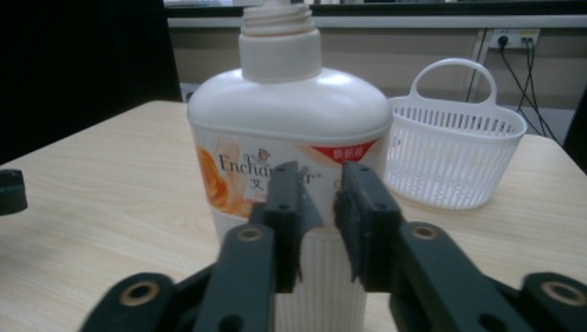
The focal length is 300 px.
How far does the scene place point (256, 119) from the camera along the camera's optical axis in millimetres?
121

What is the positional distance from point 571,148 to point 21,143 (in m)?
1.930

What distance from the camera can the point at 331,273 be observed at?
0.447 feet

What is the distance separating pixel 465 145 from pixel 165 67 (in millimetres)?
1416

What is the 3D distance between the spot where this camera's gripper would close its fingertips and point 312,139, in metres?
0.018

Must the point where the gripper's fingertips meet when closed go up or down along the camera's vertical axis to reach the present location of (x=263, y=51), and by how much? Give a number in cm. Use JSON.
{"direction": "up", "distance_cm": 5.2}

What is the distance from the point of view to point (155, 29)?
1309mm

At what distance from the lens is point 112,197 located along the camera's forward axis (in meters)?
0.377

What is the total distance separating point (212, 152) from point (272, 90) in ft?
0.127

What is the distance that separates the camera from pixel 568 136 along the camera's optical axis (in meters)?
1.126

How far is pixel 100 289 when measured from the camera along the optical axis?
259 mm

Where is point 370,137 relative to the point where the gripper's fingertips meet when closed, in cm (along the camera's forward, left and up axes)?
(0.7, -2.2, 1.8)

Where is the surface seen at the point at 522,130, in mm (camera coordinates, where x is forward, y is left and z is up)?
(279, -215, 33)

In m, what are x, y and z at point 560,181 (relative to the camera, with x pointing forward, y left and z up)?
(0.364, -0.326, -0.019)

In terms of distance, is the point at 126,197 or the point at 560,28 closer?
the point at 126,197

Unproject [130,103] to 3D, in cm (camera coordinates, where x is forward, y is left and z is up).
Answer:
(141.4, 76.5, 29.8)

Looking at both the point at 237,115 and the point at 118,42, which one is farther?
the point at 118,42

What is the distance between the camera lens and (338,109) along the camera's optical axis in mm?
118

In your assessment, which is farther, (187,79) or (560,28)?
(187,79)

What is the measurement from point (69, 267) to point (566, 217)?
49.9cm

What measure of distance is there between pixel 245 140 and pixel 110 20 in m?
1.448

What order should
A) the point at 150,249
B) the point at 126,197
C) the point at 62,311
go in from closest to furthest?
the point at 62,311 < the point at 150,249 < the point at 126,197

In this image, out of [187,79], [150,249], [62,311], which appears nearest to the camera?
[62,311]

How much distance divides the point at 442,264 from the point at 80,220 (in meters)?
0.392

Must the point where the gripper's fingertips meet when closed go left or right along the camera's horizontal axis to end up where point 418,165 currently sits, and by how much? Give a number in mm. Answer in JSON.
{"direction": "right", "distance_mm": 122}

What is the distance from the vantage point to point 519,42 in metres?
1.271

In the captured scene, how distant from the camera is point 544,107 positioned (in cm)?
134.8
